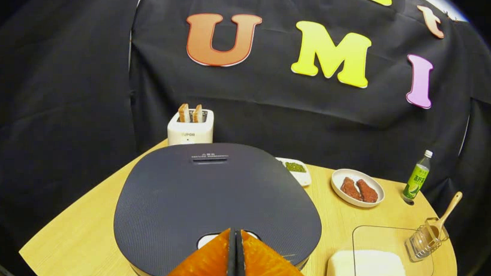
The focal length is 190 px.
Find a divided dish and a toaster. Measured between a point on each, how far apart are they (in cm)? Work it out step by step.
Divided dish: pixel (295, 169), depth ≈ 58.0 cm
Toaster: pixel (190, 126), depth ≈ 46.7 cm
Offset in the image plane ≈ 32.5 cm
Depth offset = 58.0 - 46.7 = 11.3 cm
Straight-line distance = √(offset in the image plane² + depth offset²) = √(32.5² + 11.3²) = 34.4 cm
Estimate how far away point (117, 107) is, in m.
0.674
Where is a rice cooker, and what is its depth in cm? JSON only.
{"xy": [214, 203], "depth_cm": 19.5}
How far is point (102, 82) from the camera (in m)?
0.563
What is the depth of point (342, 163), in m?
0.735
